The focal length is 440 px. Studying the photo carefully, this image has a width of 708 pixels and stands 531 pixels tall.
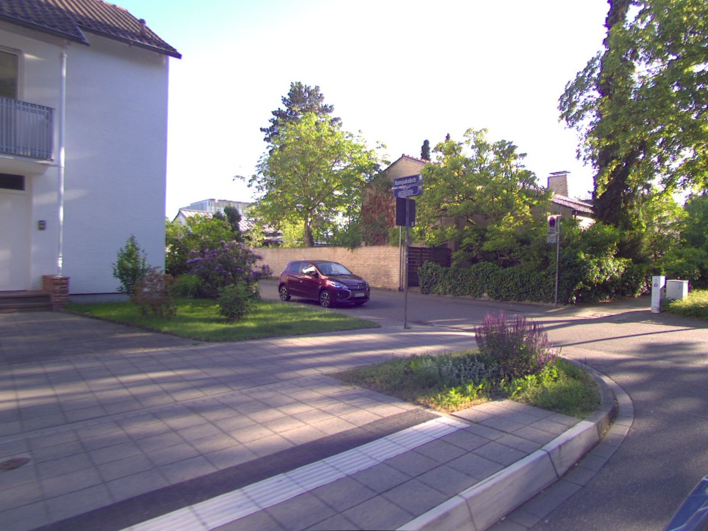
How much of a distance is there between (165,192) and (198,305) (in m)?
3.35

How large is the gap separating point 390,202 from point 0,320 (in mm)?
21047

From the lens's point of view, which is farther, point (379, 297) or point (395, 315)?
point (379, 297)

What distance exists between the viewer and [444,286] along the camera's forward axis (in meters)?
18.9

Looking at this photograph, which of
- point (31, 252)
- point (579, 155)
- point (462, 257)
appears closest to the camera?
point (31, 252)

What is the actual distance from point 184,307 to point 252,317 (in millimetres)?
1577

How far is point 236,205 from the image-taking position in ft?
122

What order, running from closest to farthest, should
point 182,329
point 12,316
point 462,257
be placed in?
1. point 182,329
2. point 12,316
3. point 462,257

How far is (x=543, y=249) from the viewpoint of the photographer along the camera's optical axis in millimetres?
15911

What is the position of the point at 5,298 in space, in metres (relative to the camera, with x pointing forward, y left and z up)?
(8.78, 6.82, -0.63)

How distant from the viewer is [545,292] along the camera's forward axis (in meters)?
15.6

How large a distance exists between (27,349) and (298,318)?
489cm

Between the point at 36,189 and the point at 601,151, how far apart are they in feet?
64.6

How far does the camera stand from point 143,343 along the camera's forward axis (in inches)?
276

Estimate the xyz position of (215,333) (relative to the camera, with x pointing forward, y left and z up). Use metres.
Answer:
(7.64, 2.37, -1.13)

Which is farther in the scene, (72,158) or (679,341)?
(72,158)

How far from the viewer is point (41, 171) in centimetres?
973

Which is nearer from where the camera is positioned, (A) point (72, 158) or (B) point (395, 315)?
(A) point (72, 158)

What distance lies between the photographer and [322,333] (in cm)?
837

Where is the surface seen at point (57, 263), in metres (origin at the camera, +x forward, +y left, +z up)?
(9.19, 6.09, 0.03)

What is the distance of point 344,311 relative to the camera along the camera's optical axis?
1292 centimetres

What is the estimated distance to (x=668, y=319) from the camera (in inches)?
475

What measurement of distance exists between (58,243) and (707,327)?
15.2m
